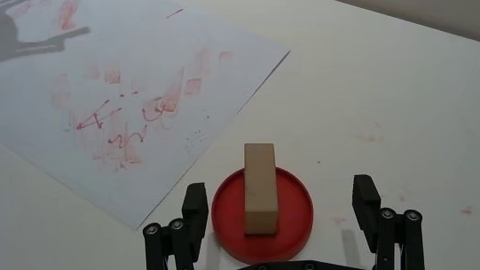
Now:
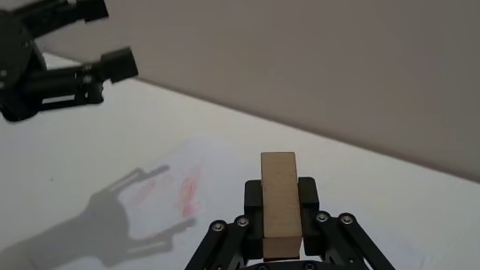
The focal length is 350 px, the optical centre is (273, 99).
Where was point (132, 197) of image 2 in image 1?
[22, 11]
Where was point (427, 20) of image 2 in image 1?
out of view
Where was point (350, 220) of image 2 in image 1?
on the gripper
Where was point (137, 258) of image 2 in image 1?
[28, 56]
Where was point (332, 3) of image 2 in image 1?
out of view
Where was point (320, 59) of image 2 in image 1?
out of view
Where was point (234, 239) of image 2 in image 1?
on the gripper
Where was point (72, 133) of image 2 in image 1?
out of view
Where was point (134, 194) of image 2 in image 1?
[24, 9]
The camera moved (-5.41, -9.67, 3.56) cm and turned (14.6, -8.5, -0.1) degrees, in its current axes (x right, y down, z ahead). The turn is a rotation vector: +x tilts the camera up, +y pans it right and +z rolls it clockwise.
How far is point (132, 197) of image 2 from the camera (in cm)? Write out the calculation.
In image 1: (22, 11)
Lens distortion: small
With the camera's turn undone = (22, 11) rotated by (-14.6, 8.5, 0.1) degrees = (99, 105)
Disparity in y = 105 - 197 = -92 px
Pixels from centre = 105 - 99 = 6 px
Depth = (focal length * move down - pixels from centre * move ahead) / disparity = (350 * (-9.67) - 6 * 3.56) / (-92) = (-3384.5 - 21.36) / (-92) = -3405.86 / (-92) = 37.0 cm
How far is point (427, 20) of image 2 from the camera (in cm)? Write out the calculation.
In image 1: out of view, so can't triangulate
Depth ≈ 30.6 cm
